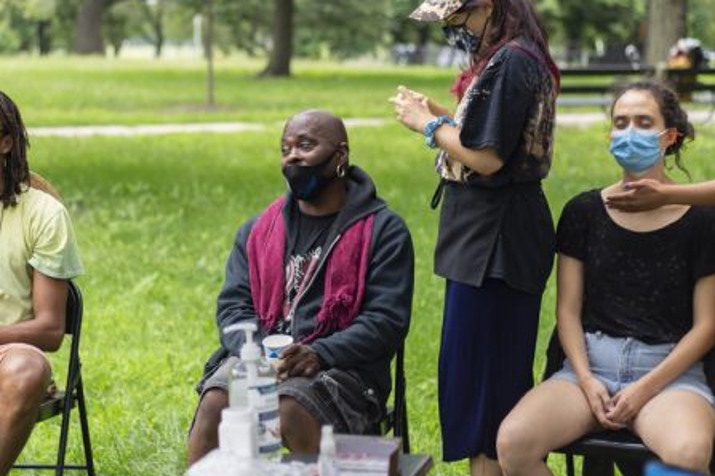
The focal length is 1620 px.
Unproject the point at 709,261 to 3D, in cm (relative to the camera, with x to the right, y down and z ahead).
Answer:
(98, 6, 459)

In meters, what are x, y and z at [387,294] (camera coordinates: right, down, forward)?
(0.09, 0.17, 4.80)

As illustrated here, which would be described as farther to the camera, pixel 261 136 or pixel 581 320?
pixel 261 136

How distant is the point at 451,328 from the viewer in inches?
189

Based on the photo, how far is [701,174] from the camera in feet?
45.1

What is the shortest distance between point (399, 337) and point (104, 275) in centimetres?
498

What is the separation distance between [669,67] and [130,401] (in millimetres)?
12682

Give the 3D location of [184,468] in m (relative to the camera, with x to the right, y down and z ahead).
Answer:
(-0.61, 0.82, 5.76)

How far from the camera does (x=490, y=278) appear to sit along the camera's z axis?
4692 millimetres

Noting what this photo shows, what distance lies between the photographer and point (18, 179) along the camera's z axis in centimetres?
509

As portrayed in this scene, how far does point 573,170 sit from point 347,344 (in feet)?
33.6

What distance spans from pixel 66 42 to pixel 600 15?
659 inches

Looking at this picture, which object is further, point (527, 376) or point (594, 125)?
point (594, 125)

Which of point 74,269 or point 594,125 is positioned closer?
point 74,269

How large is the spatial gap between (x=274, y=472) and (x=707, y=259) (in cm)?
158

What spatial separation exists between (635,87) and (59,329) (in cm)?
191

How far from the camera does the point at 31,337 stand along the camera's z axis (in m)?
4.96

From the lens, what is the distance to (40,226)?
16.5ft

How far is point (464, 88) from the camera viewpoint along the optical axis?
4671mm

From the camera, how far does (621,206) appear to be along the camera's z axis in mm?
4454

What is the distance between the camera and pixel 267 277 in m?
4.91
